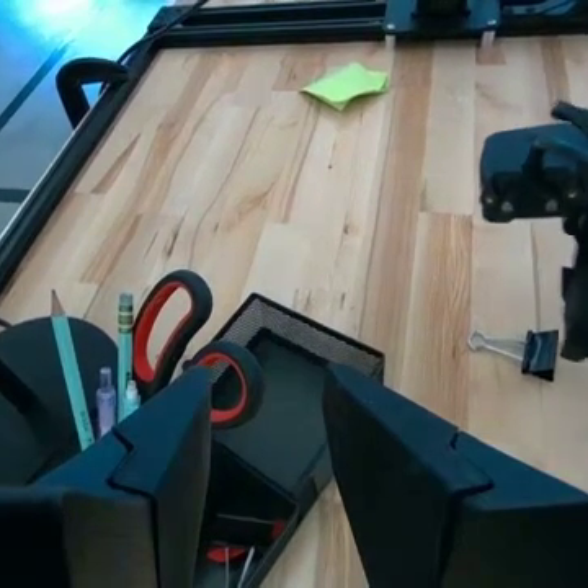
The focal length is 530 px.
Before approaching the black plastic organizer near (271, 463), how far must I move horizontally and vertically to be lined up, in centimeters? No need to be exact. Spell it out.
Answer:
Two centimetres to the right, sixteen centimetres down.
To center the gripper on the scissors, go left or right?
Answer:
Left.
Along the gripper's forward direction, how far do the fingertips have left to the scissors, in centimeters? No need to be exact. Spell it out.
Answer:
Eleven centimetres.
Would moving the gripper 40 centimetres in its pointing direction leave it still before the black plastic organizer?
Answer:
No.
